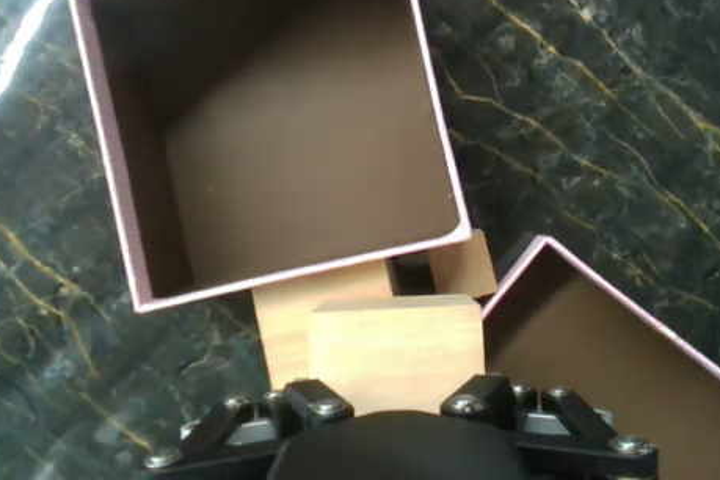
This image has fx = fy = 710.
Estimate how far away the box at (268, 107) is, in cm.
33.8
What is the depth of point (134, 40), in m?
0.36
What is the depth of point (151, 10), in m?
0.35
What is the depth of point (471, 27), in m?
0.37
